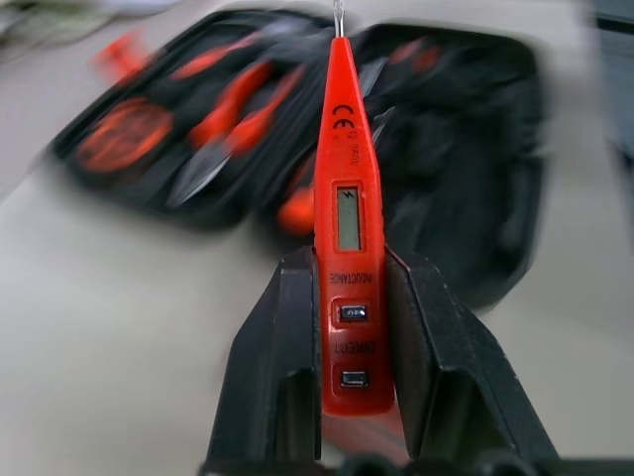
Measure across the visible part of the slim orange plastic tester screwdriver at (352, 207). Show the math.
Real size ≈ 1.5 cm
Edge pixels: (315, 209), (381, 206)
Size in the image = √((381 − 315)² + (209 − 206)²) = 66 px
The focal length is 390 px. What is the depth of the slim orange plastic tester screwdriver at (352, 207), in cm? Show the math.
Distance = focal length × real size / size in the image = 390 × 1.5 / 66 = 8.9 cm
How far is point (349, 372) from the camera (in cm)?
8.1
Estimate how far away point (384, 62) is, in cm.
29.1
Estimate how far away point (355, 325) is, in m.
0.08
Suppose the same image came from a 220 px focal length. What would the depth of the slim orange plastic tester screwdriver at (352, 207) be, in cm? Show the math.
Distance = focal length × real size / size in the image = 220 × 1.5 / 66 = 5.0 cm
